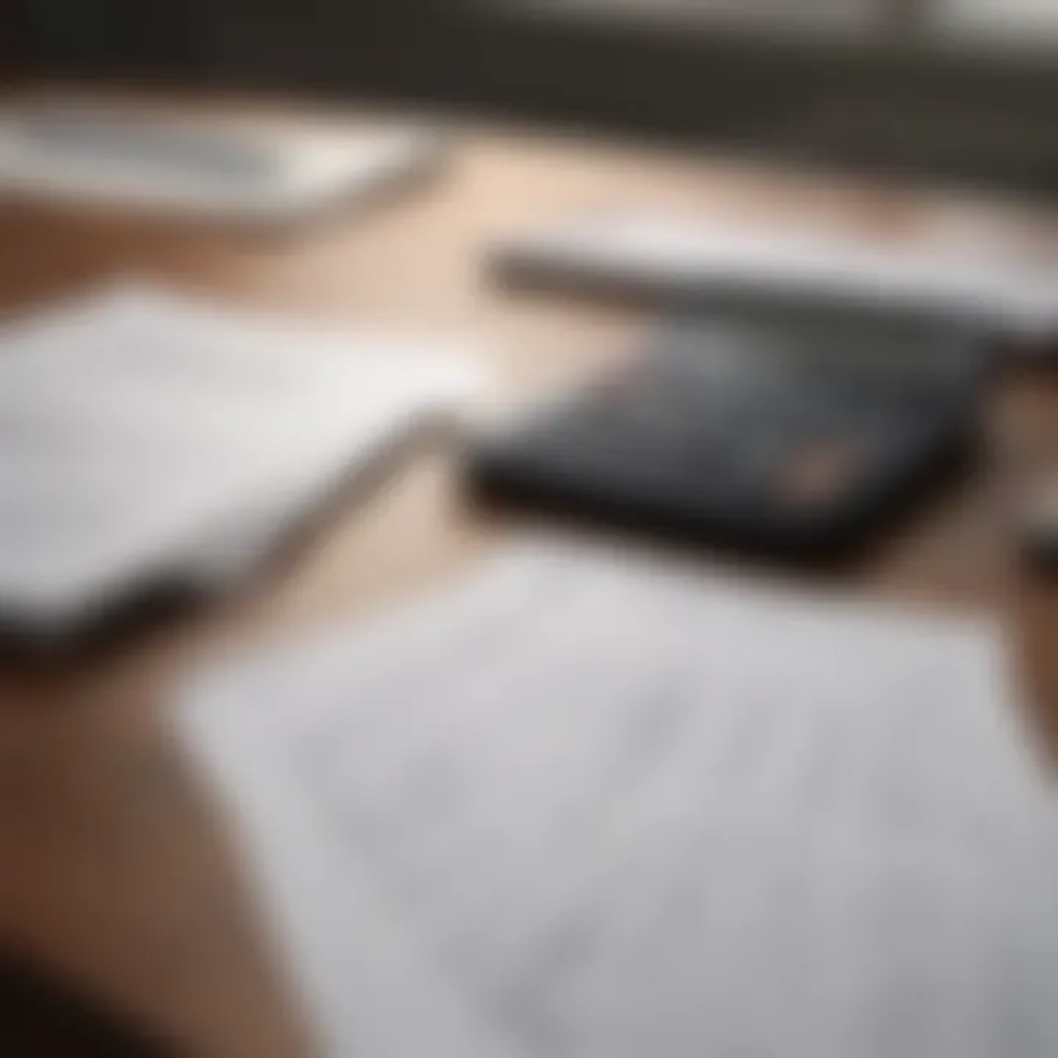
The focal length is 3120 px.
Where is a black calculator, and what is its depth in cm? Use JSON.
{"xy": [756, 429], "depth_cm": 96.1}
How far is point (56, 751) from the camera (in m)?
0.805
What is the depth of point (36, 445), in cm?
95.4
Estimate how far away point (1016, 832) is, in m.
0.768
